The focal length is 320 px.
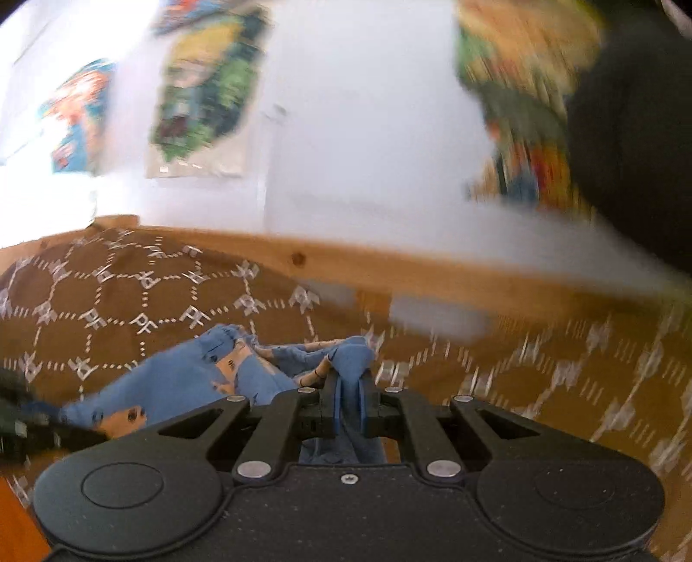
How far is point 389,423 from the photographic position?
88mm

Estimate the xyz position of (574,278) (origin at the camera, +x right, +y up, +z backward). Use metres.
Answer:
(0.337, 0.028, -0.400)

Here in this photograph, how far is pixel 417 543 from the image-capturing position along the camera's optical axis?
0.04 meters

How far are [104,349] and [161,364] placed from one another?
0.20m

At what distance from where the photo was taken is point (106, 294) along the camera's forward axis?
33.8 cm

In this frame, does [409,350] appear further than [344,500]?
Yes

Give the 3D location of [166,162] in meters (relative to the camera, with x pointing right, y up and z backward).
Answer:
(-0.366, 0.268, -0.529)

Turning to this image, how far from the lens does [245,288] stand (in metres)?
0.42

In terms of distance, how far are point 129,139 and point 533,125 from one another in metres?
0.80

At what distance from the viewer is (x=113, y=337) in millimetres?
311

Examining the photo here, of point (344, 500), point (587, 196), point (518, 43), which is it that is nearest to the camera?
point (344, 500)

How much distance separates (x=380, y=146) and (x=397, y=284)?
8.15 inches

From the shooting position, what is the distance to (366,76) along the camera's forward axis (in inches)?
16.28

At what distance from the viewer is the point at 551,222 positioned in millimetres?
397

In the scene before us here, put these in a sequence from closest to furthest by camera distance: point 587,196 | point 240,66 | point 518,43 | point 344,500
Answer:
point 344,500, point 587,196, point 518,43, point 240,66

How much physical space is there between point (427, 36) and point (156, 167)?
56.1cm

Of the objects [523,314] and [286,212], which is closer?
[523,314]

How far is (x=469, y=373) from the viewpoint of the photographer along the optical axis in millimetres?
330

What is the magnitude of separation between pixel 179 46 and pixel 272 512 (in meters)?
0.80

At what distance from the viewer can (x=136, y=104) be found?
1.703 feet

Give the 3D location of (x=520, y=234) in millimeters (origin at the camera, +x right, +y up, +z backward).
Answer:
(245, 90, -413)

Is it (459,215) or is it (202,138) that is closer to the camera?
(459,215)

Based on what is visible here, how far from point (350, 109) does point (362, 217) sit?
17.1 cm
